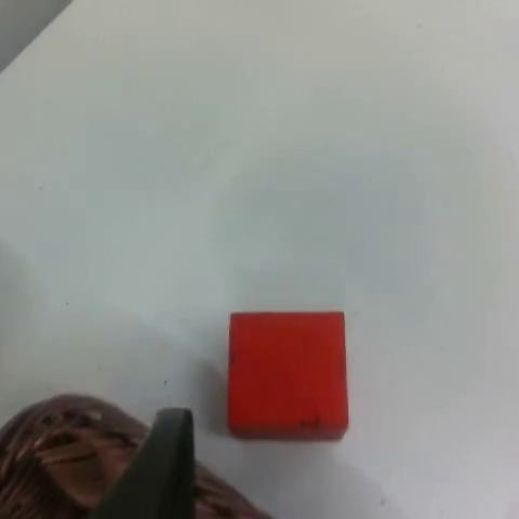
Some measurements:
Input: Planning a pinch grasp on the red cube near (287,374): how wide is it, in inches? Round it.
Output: ~2 inches
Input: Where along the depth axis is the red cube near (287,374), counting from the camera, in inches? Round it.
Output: ~11 inches
